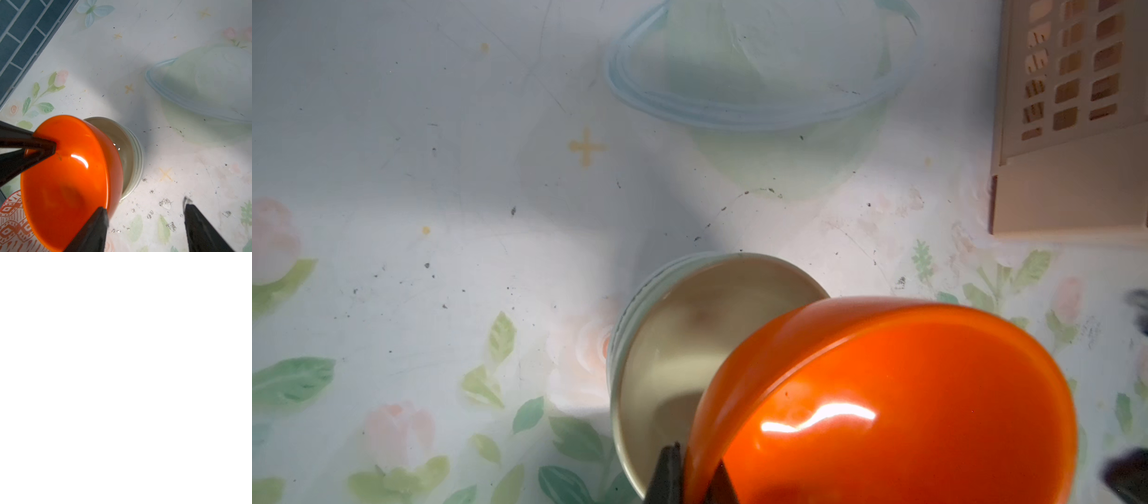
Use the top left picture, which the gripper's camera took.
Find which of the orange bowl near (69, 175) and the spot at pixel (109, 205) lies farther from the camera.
The orange bowl near (69, 175).
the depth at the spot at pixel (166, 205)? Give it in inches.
9.8in.
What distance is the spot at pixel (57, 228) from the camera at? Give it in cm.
14.8cm.
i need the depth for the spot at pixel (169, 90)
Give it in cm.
28.8cm.
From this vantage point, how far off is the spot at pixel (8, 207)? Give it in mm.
258mm.
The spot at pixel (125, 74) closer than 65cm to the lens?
Yes.
